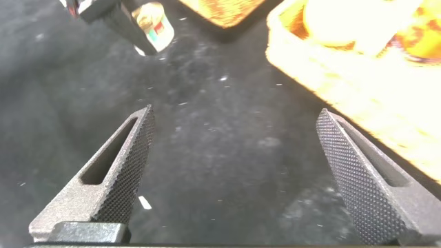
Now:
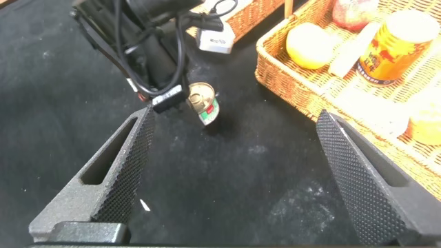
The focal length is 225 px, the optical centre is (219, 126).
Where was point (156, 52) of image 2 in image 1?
moved
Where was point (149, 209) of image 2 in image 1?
[149, 207]
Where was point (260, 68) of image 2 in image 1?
[272, 46]
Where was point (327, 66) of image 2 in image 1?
[353, 43]
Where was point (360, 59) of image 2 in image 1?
[397, 33]
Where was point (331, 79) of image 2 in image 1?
[358, 58]
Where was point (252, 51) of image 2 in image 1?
[264, 26]
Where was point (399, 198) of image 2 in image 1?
on the gripper
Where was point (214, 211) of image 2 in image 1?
[220, 212]
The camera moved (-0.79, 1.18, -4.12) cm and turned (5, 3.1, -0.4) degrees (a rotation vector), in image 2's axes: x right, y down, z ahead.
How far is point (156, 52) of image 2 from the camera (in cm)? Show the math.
Match in image 1: it moved, so can't triangulate
Depth ≈ 25.1 cm
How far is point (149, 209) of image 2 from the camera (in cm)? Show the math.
Match in image 1: (149, 207)
Lens distortion: small
With the camera's turn undone = (149, 207) rotated by (-5, -3.1, 0.4) degrees = (132, 231)
Parallax in y = 231 − 209 = 22 px
Pixels from centre = 231 − 126 = 105 px
Depth = (focal length × move down − pixels from centre × move ahead) / parallax = (225 × 1.18 − 105 × (-4.12)) / 22 = (265.5 − (-432.6)) / 22 = 698.1 / 22 = 31.7 cm
